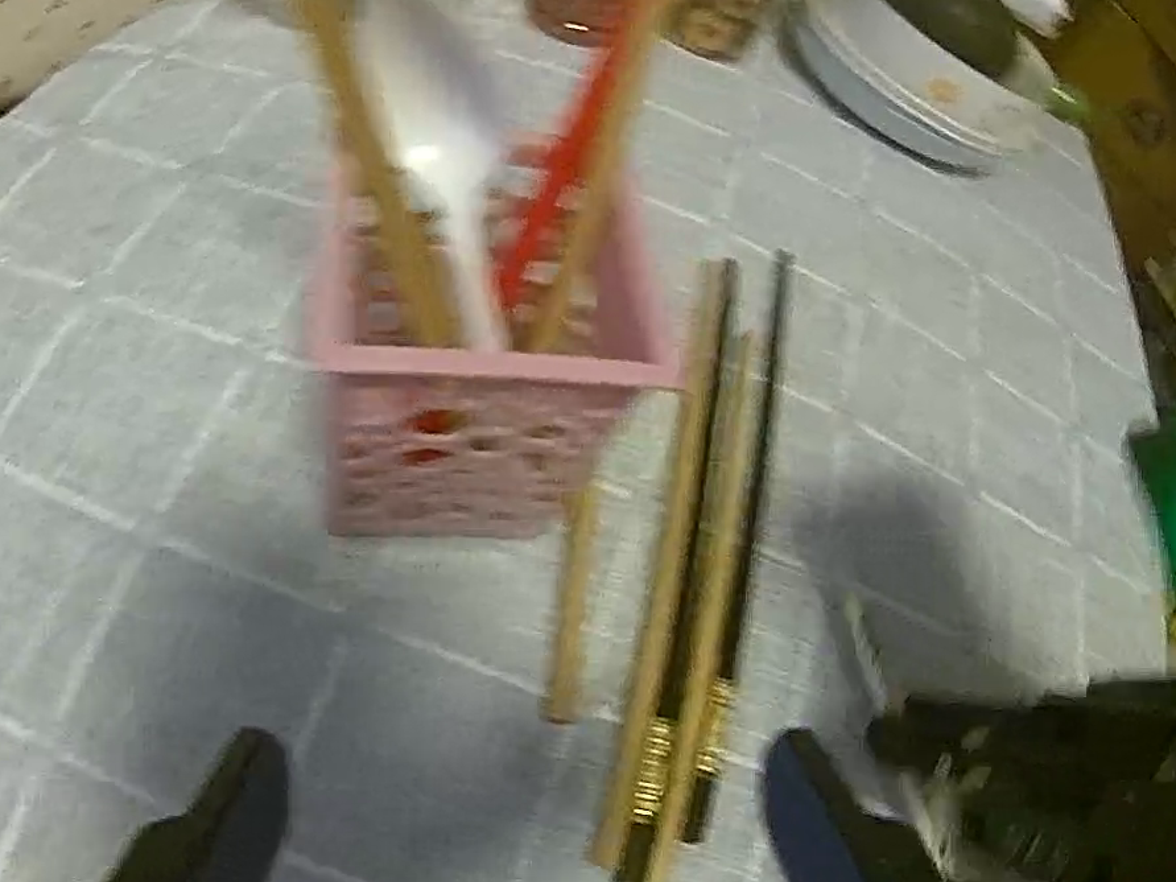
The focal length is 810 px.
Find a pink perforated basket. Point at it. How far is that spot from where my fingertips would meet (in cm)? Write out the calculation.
Where the fingertips would meet: pixel (521, 749), depth ≈ 13.1 cm
Pink perforated basket: pixel (444, 440), depth ≈ 19.0 cm
Forward = object depth - fingertip depth = 19.0 - 13.1 = 5.9 cm
Right of the fingertips ≈ -1.8 cm
Down from the fingertips ≈ -5.8 cm
Total distance = sqrt(forward^2 + right^2 + down^2) = sqrt(5.9^2 + (-1.8)^2 + (-5.8)^2) = 8.5 cm
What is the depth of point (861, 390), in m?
0.313
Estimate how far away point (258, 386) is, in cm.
25.4
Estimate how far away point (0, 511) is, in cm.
21.8
